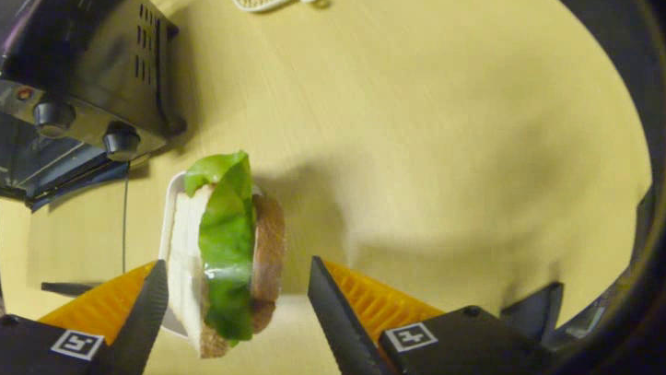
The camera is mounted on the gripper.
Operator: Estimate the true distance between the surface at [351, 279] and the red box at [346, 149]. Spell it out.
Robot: Not in this picture
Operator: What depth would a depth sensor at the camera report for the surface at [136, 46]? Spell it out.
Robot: Nine inches
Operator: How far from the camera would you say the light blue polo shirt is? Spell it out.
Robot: Light blue polo shirt not found
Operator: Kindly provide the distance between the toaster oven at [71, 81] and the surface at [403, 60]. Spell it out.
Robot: Eleven inches
